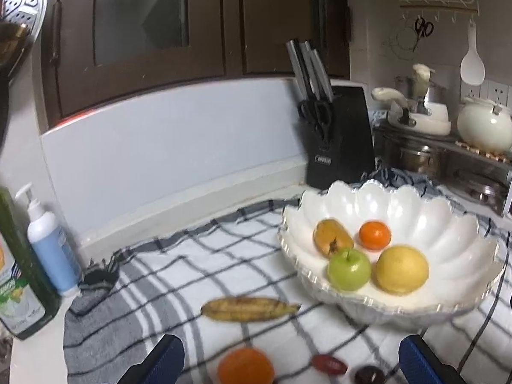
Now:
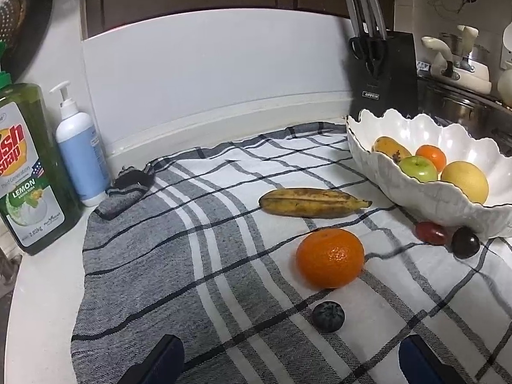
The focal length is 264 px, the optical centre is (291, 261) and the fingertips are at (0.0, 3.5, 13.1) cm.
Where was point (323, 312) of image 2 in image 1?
out of view
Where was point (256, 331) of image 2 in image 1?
out of view
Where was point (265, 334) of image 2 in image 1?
out of view
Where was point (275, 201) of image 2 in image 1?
[213, 312]
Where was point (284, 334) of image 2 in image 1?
out of view
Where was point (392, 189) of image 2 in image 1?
[316, 293]
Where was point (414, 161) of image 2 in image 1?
[345, 255]
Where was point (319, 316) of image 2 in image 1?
out of view
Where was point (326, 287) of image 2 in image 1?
out of view
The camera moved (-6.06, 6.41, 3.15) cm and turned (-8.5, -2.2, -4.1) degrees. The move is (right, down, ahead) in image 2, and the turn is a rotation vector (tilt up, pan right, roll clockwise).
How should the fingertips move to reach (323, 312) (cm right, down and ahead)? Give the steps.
In image 1: out of view, so can't triangulate
Depth ≈ 16.4 cm
Right of the camera = (x - centre x) · depth / focal length = (323 - 291) · 16.4 / 264 = 2.0 cm
Down from the camera = (y - centre y) · depth / focal length = (312 - 261) · 16.4 / 264 = 3.2 cm
Offset = (right, down, depth) - fingertips = (2.0, 3.2, 16.4) - (0.0, 3.5, 13.1) = (2.0, -0.3, 3.3) cm
Between the fingers? no
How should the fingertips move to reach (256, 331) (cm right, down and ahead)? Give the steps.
In image 1: out of view, so can't triangulate
Depth ≈ 16.7 cm
Right of the camera ≈ -2.3 cm
Down from the camera ≈ 4.6 cm
Offset = (right, down, depth) - fingertips = (-2.3, 4.6, 16.7) - (0.0, 3.5, 13.1) = (-2.3, 1.1, 3.6) cm
Between the fingers? no
